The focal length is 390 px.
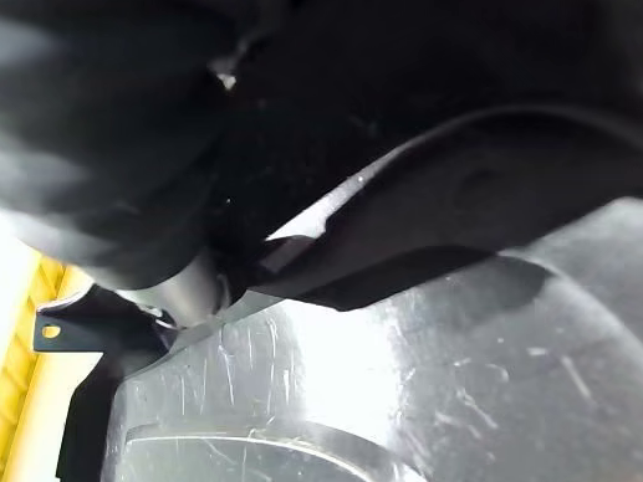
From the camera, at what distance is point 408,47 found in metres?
0.10

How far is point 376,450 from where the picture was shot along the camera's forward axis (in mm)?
114

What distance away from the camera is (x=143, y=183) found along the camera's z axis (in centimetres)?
7.3

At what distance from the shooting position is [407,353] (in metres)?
0.12

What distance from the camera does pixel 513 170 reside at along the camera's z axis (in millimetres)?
106

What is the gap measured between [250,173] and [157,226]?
3.4 cm

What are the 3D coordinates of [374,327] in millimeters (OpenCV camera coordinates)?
(16, 27, 122)

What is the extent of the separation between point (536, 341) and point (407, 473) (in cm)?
5.0

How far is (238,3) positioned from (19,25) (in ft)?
0.11

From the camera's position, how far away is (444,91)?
103 mm

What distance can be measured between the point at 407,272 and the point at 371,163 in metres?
0.03

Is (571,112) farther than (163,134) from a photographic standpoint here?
Yes

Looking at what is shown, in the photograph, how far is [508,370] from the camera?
3.81 inches

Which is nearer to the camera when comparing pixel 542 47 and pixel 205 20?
pixel 205 20

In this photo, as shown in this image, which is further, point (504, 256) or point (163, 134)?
point (504, 256)

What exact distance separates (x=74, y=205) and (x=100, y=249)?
0.053ft

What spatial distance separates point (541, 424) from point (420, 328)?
3.5cm

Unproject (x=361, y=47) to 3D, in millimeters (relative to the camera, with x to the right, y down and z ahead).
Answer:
(9, -45, 93)

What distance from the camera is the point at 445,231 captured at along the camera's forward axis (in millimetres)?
114

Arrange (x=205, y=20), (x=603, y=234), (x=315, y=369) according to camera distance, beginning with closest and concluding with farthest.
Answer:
(x=205, y=20) → (x=603, y=234) → (x=315, y=369)

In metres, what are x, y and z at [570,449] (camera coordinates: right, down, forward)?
(0.050, 0.042, 0.084)

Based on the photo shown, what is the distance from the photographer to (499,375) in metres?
0.10

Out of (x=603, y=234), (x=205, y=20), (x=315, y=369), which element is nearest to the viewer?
(x=205, y=20)
